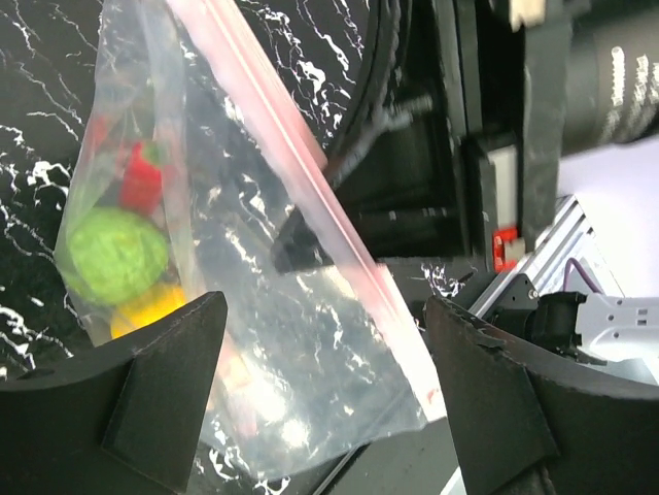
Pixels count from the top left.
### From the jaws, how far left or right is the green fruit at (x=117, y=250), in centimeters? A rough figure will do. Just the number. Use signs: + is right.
-15

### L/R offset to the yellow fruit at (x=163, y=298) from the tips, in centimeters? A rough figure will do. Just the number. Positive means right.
-14

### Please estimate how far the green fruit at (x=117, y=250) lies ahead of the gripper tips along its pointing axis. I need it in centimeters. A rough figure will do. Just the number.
10

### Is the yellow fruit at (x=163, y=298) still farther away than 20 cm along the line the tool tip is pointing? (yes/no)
No

